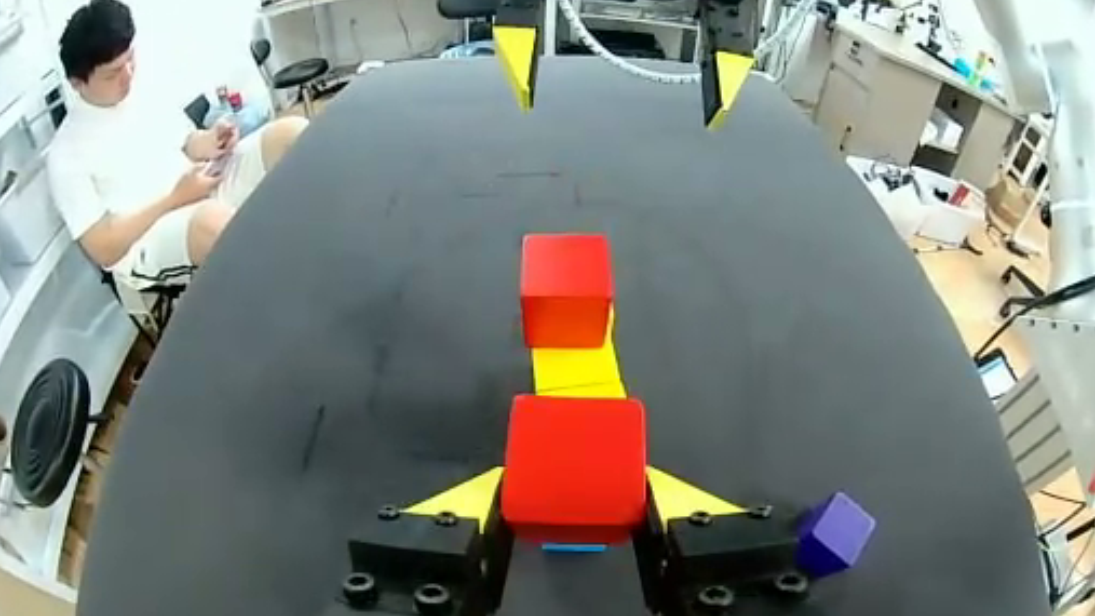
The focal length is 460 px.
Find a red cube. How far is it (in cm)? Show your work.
Pixel: (566, 269)
Edge pixels: (566, 234), (566, 346)
Size in the image = 346 - 234 = 112 px
Actual size ≈ 4.1 cm
Depth = focal length * actual size / size in the image = 460 * 4.1 / 112 = 16.8 cm
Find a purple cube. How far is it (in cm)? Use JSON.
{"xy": [836, 530], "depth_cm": 17.3}
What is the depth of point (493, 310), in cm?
29.8
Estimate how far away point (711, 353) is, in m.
0.281
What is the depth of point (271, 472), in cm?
20.8
